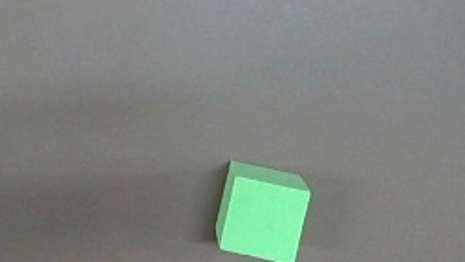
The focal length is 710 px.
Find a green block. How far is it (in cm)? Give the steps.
Location: (264, 200)
Opposite edges: (253, 255), (272, 169)
Size in pixels = √((272 − 253)² + (255 − 169)²) = 88 px
Actual size ≈ 7.0 cm
Distance from the camera = focal length × actual size / size in pixels = 710 × 7.0 / 88 = 56.5 cm
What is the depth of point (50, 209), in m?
0.60
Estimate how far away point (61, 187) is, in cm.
60.4
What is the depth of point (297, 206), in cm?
54.6
